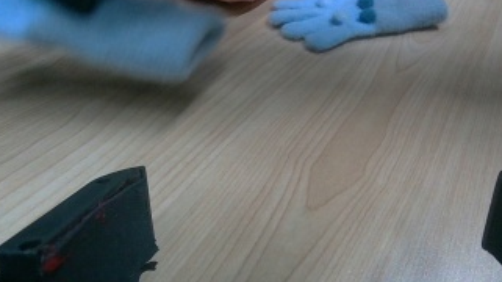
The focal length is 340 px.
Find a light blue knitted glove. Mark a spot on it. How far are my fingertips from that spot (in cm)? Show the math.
Where the fingertips would meet: pixel (315, 192), depth ≈ 11.4 cm
Light blue knitted glove: pixel (335, 16), depth ≈ 24.9 cm
Forward = object depth − fingertip depth = 24.9 − 11.4 = 13.5 cm
Right of the fingertips ≈ 2.7 cm
Down from the fingertips ≈ -12.0 cm
Straight-line distance = √(forward² + right² + down²) = √(13.5² + 2.7² + (-12.0)²) = 18.3 cm
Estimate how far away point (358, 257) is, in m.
0.13
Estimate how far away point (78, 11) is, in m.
0.15
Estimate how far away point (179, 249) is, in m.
0.13
